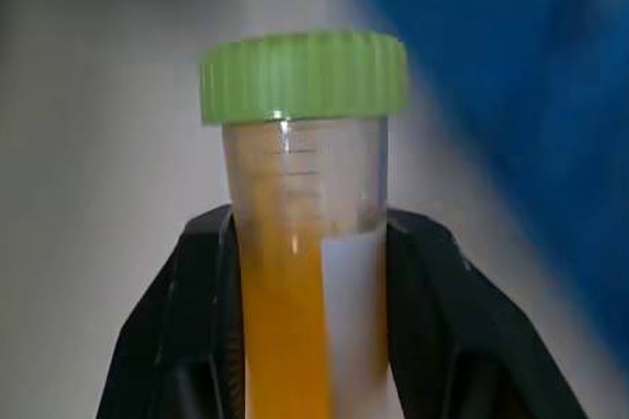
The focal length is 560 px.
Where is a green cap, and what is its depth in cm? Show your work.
Position in the image: (304, 74)
Opposite edges: (199, 81), (409, 71)
Span in pixels = √((409 − 199)² + (81 − 71)²) = 210 px
Real span ≈ 3.1 cm
Distance = focal length × real span ÷ span in pixels = 560 × 3.1 ÷ 210 = 8.3 cm
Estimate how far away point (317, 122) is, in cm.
7.9
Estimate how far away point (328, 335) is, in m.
0.086
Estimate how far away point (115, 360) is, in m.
0.066
